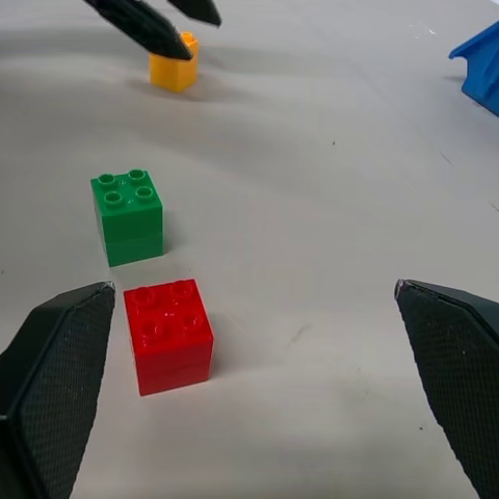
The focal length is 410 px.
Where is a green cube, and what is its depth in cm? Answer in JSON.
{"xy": [129, 207], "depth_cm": 19.0}
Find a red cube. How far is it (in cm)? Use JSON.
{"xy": [167, 321], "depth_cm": 15.1}
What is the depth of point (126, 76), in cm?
35.3
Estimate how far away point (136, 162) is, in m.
0.270
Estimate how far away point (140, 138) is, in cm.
29.1
